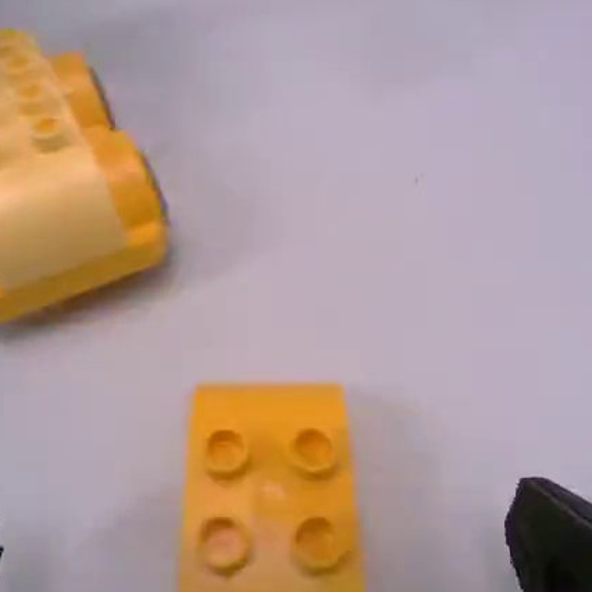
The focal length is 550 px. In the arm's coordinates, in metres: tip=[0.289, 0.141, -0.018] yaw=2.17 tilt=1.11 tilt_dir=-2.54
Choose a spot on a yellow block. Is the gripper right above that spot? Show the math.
Yellow block: at (271, 555)
Where the gripper would land: (254, 512)
Error right in the image ~ 0.002 m
Error up in the image ~ -0.008 m
Image right, in the arm's axes = (cos(yaw), sin(yaw)) = (cos(2.17), sin(2.17)) = (-0.564, 0.826)
Image up, in the arm's axes = (-sin(yaw), cos(yaw)) = (-0.826, -0.564)
Move = error right * image right + error up * image up = 0.002 * (-0.564, 0.826) + (-0.008) * (-0.826, -0.564) = (0.005, 0.006) m
Goal = tip + move = (0.289, 0.141) + (0.005, 0.006) = (0.294, 0.147) m
Distance to move = sqrt(0.005**2 + 0.006**2) = 0.008 m
Lined up (within 0.02 m)? 0.008 < 0.02, so yes
